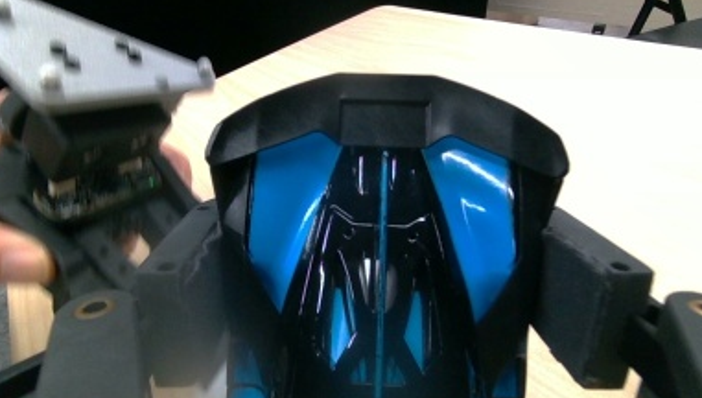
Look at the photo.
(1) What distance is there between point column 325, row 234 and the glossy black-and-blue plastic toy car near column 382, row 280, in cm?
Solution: Approx. 1.3 cm
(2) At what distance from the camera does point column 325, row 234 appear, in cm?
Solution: Approx. 7.2 cm
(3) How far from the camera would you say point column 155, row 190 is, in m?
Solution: Approx. 0.167 m
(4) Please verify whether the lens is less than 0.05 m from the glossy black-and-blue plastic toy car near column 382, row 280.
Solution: No
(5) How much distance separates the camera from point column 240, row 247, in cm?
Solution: Approx. 7.1 cm
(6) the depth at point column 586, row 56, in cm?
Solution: Approx. 41.6 cm
